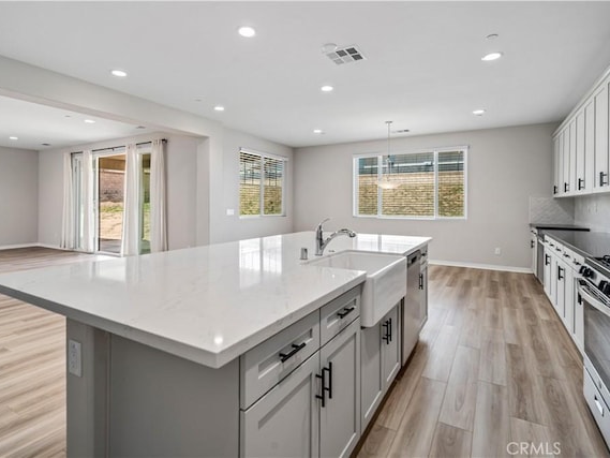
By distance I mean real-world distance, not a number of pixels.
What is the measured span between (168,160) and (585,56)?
21.4 ft

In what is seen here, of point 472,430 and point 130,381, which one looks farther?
point 472,430

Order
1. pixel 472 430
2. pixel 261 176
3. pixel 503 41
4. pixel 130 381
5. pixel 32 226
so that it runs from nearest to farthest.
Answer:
1. pixel 130 381
2. pixel 472 430
3. pixel 503 41
4. pixel 261 176
5. pixel 32 226

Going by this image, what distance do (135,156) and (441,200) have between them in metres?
6.57

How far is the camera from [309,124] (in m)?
6.29

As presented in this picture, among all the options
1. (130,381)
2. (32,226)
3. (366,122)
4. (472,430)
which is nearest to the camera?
(130,381)

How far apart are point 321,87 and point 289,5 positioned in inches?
69.9

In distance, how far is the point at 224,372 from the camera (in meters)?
0.94

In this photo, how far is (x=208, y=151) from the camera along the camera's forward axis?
19.6 feet

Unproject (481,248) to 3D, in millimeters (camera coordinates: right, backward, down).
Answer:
(3460, -6681, 378)

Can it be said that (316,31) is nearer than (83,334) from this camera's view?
No

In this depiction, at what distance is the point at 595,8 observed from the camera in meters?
2.58

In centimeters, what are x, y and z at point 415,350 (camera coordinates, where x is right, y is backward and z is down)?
(95, -294, 105)

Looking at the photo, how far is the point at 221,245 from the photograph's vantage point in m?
2.79

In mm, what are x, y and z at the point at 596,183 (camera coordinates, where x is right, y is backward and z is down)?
(2836, -3334, -438)

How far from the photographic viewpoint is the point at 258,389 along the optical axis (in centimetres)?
98

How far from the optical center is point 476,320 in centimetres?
369

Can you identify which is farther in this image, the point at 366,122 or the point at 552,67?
the point at 366,122

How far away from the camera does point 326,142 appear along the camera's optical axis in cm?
795

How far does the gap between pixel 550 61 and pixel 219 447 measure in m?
4.45

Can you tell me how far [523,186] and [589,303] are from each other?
4.94 meters

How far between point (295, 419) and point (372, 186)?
7.10m

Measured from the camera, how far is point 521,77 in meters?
3.95
